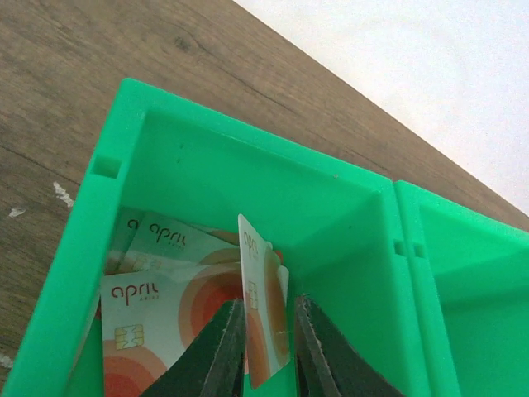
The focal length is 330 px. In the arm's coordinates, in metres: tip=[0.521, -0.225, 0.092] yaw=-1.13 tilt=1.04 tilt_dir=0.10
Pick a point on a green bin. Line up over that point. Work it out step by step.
Green bin: pixel (100, 240)
Spot straight below the gripper: (257, 323)
Gap right in the picture ≈ -0.049 m
Gap up in the picture ≈ 0.015 m
Picture right, in the arm's axes = (cos(yaw), sin(yaw)) = (cos(-1.13), sin(-1.13)) = (0.427, -0.904)
Picture up, in the arm's axes = (-sin(yaw), cos(yaw)) = (0.904, 0.427)
Move = gap right · picture right + gap up · picture up = -0.049 · (0.427, -0.904) + 0.015 · (0.904, 0.427) = (-0.007, 0.051) m
New position = tip + move = (0.521, -0.225) + (-0.007, 0.051) = (0.514, -0.174) m
Distance to move = √((-0.007)² + 0.051²) = 0.051 m
Lined up before moving (within 0.02 m)? 0.051 ≥ 0.02, so no
